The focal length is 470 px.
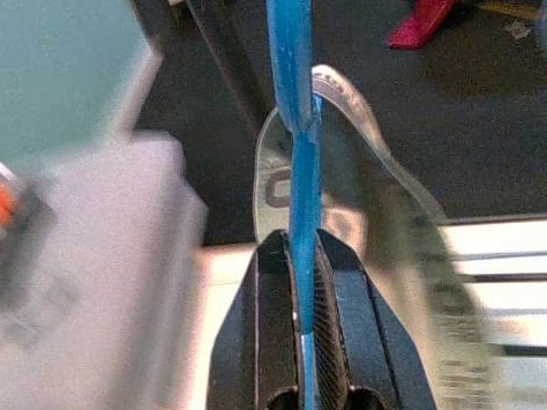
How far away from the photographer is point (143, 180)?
80.5cm

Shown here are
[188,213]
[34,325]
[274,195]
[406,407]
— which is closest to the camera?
[406,407]

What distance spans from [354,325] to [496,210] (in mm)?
889

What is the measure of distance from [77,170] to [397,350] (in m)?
0.895

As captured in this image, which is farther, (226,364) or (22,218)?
(22,218)

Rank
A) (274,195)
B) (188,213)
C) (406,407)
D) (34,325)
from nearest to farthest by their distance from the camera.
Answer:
(406,407) → (274,195) → (34,325) → (188,213)

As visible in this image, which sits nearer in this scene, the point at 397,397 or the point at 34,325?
the point at 397,397

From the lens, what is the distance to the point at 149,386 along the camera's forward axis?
747mm

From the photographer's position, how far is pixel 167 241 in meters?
0.815

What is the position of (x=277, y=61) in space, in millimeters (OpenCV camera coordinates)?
(1, -24, 74)

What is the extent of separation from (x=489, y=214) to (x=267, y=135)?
2.755 ft

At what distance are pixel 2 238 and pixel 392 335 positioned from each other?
2.823 feet

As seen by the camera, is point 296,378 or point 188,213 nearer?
point 296,378

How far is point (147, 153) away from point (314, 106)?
804mm

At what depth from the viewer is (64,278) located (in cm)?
71.9

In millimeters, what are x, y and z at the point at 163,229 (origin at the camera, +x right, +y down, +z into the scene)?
(-191, 40, 798)

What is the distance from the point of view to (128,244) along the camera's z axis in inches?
28.89

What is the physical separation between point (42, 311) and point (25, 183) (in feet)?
0.999

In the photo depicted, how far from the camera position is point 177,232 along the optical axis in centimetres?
85.6

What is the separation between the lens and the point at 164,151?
33.61 inches

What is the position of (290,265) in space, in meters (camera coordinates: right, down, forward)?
(0.003, 0.011, 0.088)

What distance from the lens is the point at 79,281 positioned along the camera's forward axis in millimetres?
709

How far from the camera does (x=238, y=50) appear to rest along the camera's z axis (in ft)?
0.737
